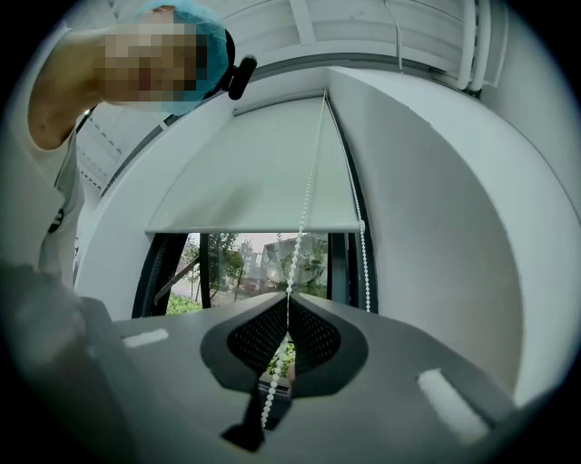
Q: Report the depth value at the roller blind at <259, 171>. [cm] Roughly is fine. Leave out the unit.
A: 39
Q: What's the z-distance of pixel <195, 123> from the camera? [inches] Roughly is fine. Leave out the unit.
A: 24
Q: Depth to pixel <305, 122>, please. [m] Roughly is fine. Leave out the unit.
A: 0.52
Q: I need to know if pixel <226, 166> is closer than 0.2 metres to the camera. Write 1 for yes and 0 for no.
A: 0
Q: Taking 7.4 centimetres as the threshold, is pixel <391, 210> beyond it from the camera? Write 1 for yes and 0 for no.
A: 1
